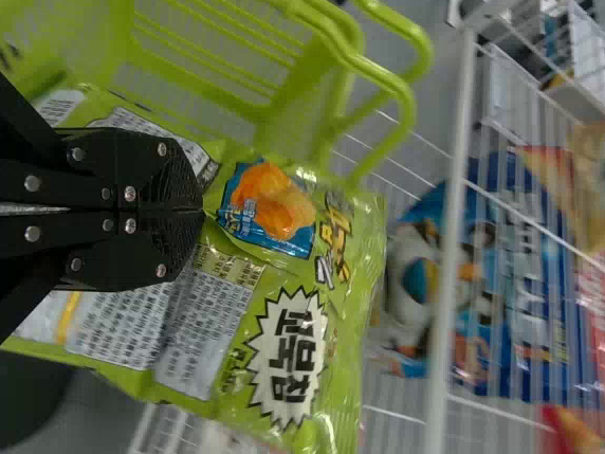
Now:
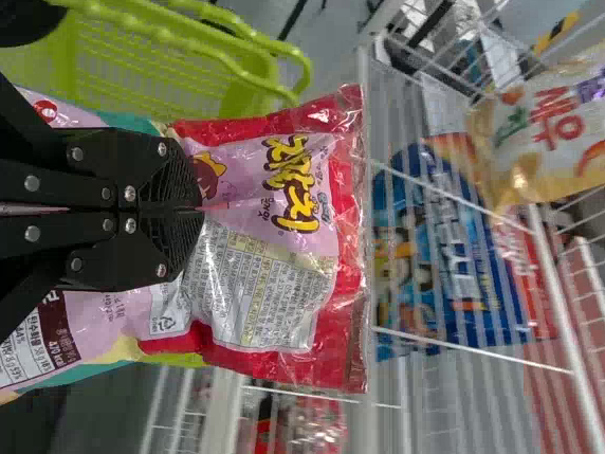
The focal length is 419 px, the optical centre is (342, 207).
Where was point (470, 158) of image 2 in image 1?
[567, 181]
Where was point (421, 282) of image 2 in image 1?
[481, 312]
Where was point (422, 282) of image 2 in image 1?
[482, 313]
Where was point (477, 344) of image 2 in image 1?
[530, 397]
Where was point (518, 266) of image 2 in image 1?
[599, 318]
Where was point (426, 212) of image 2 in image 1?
[500, 233]
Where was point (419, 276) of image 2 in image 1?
[480, 306]
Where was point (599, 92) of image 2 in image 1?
out of view
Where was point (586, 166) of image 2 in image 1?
out of view
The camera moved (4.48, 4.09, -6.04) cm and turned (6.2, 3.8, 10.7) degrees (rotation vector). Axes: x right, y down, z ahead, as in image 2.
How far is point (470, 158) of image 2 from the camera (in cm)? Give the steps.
Same point in image 1: (567, 181)
Lens distortion: small
Corrected for the turn = (567, 181) rotated by (-6.2, -3.8, -10.7) degrees = (527, 189)
Parallax in x = 527 - 470 = 57 px
Pixels from centre = 527 - 342 = 185 px
Depth = (focal length * move right - pixels from centre * move ahead) / parallax = (419 * 4.48 - 185 * (-6.04)) / 57 = (1877.12 - (-1117.4)) / 57 = 2994.52 / 57 = 52.5 cm
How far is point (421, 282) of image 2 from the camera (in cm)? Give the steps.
Same point in image 1: (481, 312)
Lens distortion: small
Corrected for the turn = (481, 312) rotated by (-6.2, -3.8, -10.7) degrees = (476, 333)
Parallax in x = 476 - 421 = 55 px
Pixels from centre = 476 - 342 = 134 px
Depth = (focal length * move right - pixels from centre * move ahead) / parallax = (419 * 4.48 - 134 * (-6.04)) / 55 = (1877.12 - (-809.36)) / 55 = 2686.48 / 55 = 48.8 cm
